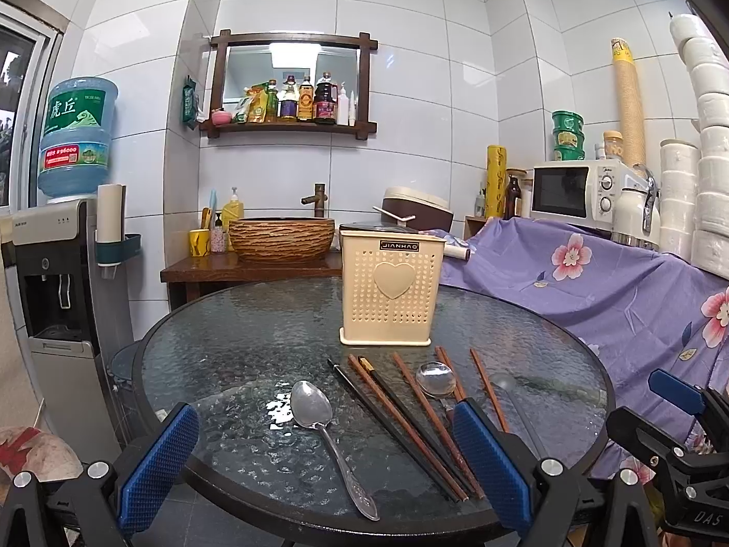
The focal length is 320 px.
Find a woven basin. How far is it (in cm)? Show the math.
Location: (268, 239)
Edges: (281, 218), (281, 262)
Span in the image = 262 - 218 = 44 px
True span ~ 14.3 cm
Distance = focal length * true span / span in the image = 320 * 14.3 / 44 = 104.0 cm
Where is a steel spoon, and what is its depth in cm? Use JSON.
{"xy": [311, 407], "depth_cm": 28.0}
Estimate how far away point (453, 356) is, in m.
0.419
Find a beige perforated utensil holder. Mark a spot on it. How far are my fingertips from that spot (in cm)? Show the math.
Where the fingertips would meet: pixel (326, 393), depth ~ 13.1 cm
Beige perforated utensil holder: pixel (389, 270), depth ~ 41.2 cm
Ahead = object depth - fingertip depth = 41.2 - 13.1 = 28.1 cm
Right of the fingertips ~ 8.3 cm
Down from the fingertips ~ -8.9 cm
Total distance = sqrt(ahead**2 + right**2 + down**2) = sqrt(28.1**2 + 8.3**2 + (-8.9)**2) = 30.6 cm
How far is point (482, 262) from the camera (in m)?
0.945
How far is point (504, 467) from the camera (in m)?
0.069
